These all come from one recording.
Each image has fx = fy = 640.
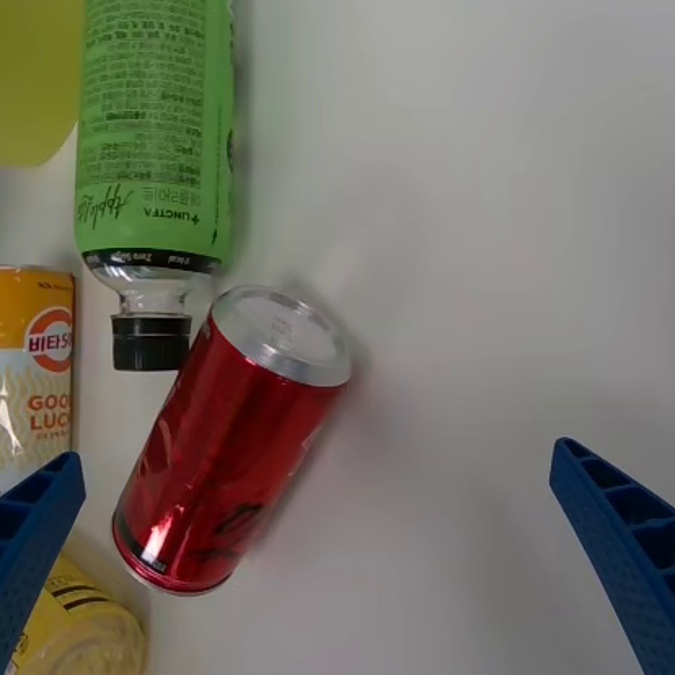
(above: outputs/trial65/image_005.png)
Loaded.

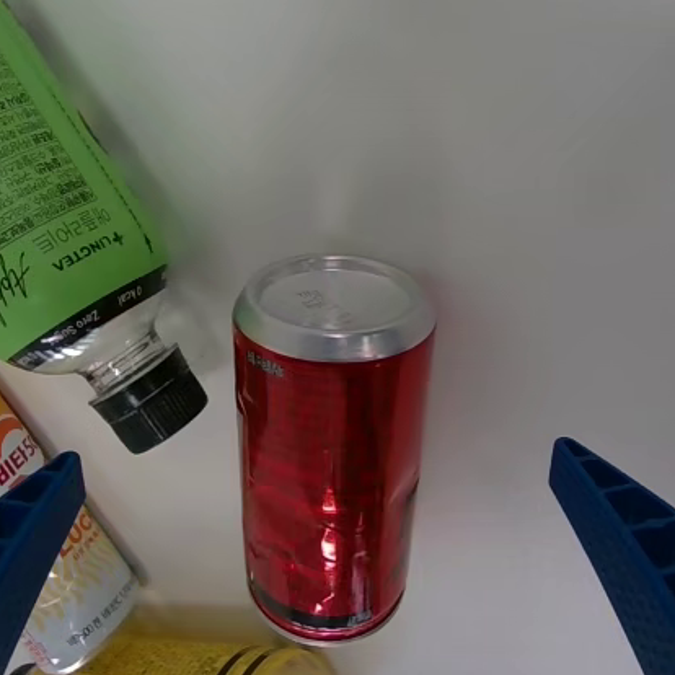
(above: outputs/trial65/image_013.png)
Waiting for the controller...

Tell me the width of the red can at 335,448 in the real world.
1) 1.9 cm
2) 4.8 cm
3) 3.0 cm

2) 4.8 cm

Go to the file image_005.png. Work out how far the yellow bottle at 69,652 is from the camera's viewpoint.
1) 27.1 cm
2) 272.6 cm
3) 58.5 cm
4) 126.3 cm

1) 27.1 cm

